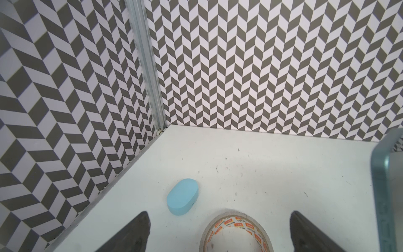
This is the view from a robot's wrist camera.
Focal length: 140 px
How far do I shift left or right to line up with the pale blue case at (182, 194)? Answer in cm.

Just about 5.6 centimetres to the left.

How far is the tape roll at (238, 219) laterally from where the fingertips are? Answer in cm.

It comes to 3.3 centimetres to the right.

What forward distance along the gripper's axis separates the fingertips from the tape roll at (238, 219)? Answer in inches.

Close to 3.0 inches.

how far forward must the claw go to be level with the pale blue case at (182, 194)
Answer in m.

0.114 metres or so.

